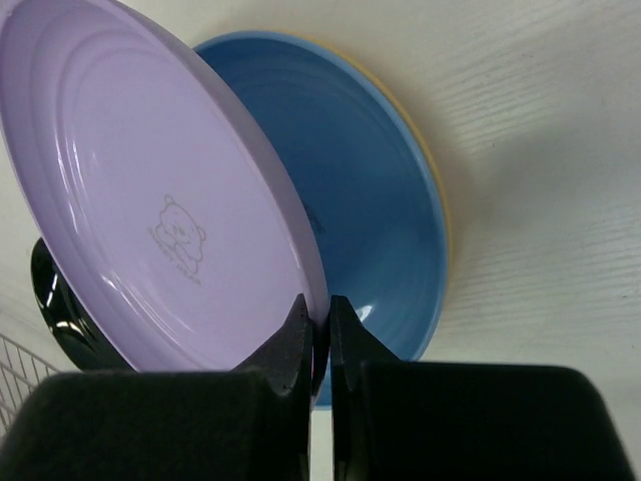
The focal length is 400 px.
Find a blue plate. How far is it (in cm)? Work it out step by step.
Location: (355, 160)
Edges: (271, 32), (435, 327)
Span in the image = √((435 - 271)² + (327 - 32)²) = 338 px
Physical span ≈ 15.2 cm
Depth = focal length · physical span / span in the image = 400 · 15.2 / 338 = 18.0 cm
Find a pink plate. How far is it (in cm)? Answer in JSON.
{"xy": [165, 204], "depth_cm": 17.5}
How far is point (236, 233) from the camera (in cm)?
15.8
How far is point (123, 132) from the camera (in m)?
0.166
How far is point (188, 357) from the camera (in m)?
0.212
